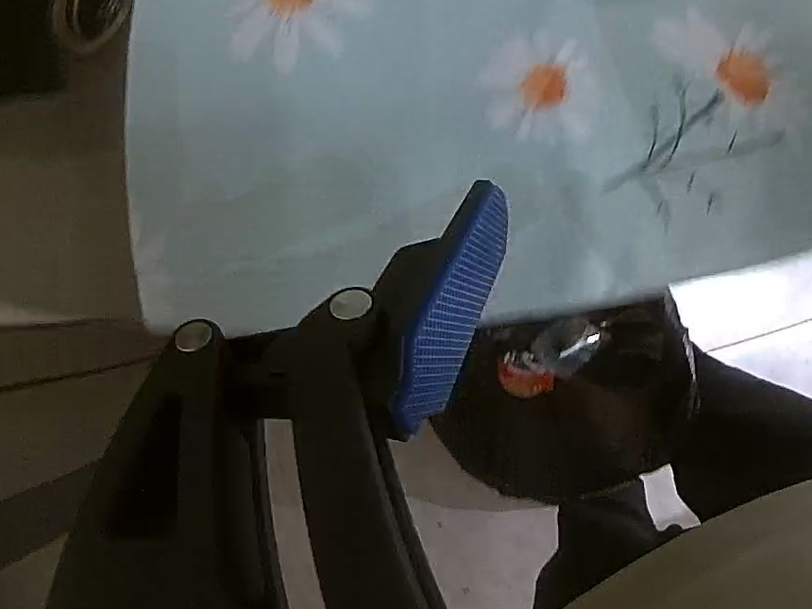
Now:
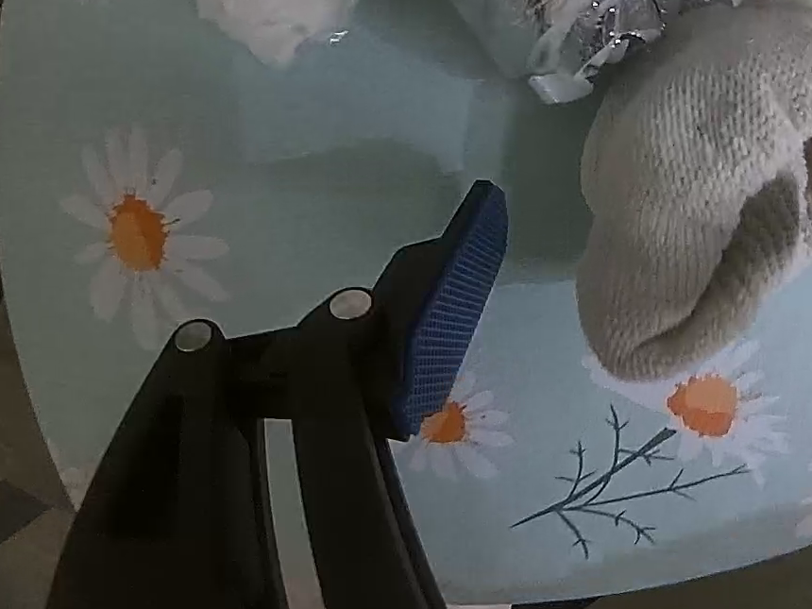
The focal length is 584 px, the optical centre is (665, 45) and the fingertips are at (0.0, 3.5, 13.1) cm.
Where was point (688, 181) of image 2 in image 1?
out of view
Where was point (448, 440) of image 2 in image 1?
[549, 105]
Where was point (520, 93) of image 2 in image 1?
out of view
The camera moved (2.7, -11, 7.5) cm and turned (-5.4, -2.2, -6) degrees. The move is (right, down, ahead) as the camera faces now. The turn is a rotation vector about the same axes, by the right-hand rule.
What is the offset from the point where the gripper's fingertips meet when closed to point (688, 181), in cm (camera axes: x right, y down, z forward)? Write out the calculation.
Same point in image 1: out of view, so can't triangulate
Depth ≈ 10.5 cm
Right of the camera = (x - centre x) × depth / focal length = (688 - 665) × 10.5 / 584 = 0.4 cm
Down from the camera = (y - centre y) × depth / focal length = (181 - 45) × 10.5 / 584 = 2.4 cm
Offset = (right, down, depth) - fingertips = (0.4, 2.4, 10.5) - (0.0, 3.5, 13.1) = (0.4, -1.1, -2.6) cm
If I closed now, would that point be between the fingertips? maybe
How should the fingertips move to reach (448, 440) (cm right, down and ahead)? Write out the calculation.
Same point in image 1: (549, 105)
Lens distortion: too large to triangulate
Depth ≈ 12.4 cm
Right of the camera ≈ -5.9 cm
Down from the camera ≈ 10.7 cm
Offset = (right, down, depth) - fingertips = (-5.9, 10.7, 12.4) - (0.0, 3.5, 13.1) = (-5.9, 7.2, -0.7) cm
If I closed now, would that point be between the fingertips? no
